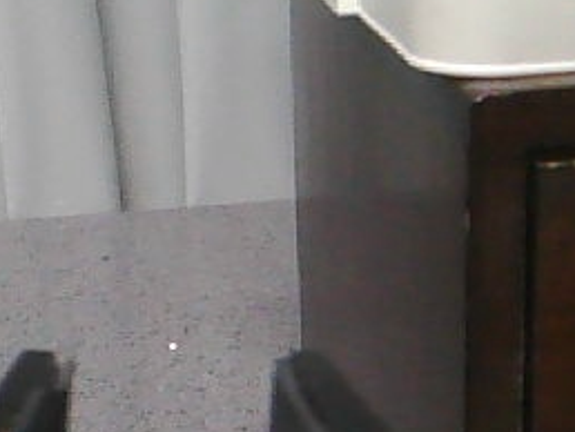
Need depth of the point at column 56, row 194 from the camera.
74.7 cm.
Depth estimate for the point at column 119, row 192, please.
76.1 cm.
How much is the distance from the point at column 56, row 194 to the point at column 230, row 386?
26.4 cm.
Estimate the true distance between the point at column 119, row 192 and the point at column 88, row 301.
14.5 cm.
Tell which is farther away: the point at column 145, row 96 or the point at column 88, row 301.
The point at column 145, row 96.
Looking at this photo, is the point at column 230, row 386 or the point at column 181, row 270 farther from where the picture was taken?
The point at column 181, row 270.
what depth is the point at column 143, row 161 at
75.6 cm.
